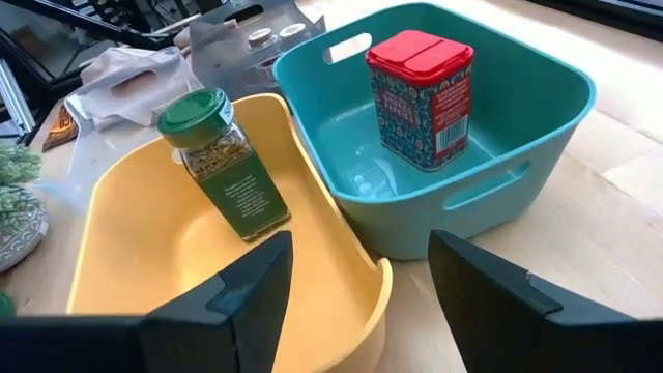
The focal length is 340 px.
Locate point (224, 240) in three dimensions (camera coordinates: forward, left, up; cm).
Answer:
(27.4, 8.6, -4.3)

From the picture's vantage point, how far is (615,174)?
0.715 feet

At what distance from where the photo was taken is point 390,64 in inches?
8.79

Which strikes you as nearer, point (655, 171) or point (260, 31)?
point (655, 171)

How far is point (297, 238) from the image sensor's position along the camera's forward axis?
0.832 feet

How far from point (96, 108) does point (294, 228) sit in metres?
0.430

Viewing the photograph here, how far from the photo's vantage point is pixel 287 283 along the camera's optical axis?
92mm

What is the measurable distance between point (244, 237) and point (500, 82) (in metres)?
0.213

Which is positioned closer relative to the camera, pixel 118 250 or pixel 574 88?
pixel 574 88

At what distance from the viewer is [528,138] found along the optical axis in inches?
8.39

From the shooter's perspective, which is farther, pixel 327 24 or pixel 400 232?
pixel 327 24

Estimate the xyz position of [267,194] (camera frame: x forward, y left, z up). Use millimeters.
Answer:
(238, 44, -4)

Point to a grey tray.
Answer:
[224, 47]

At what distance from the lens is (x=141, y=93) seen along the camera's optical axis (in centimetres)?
49.6

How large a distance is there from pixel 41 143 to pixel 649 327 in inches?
27.44

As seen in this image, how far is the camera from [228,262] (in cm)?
25.8

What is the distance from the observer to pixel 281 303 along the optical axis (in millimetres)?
87

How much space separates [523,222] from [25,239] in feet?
1.409
